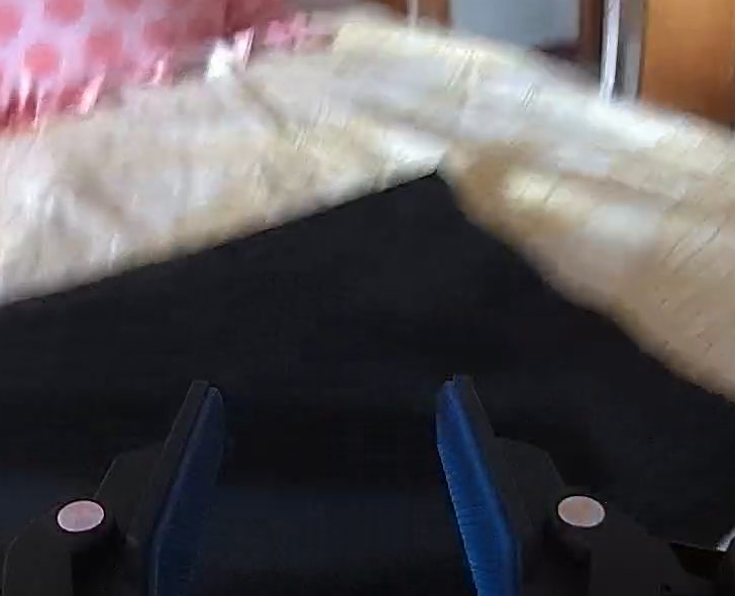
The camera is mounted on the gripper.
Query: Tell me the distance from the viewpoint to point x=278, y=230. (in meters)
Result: Approx. 0.238 meters
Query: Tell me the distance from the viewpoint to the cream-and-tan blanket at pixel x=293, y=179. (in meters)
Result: Approx. 0.273 meters
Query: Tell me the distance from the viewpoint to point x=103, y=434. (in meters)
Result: Approx. 0.162 meters
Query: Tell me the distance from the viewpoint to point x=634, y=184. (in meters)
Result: Approx. 0.248 meters
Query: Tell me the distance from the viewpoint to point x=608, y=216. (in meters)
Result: Approx. 0.231 meters
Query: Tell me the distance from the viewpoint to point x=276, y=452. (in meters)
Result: Approx. 0.157 meters
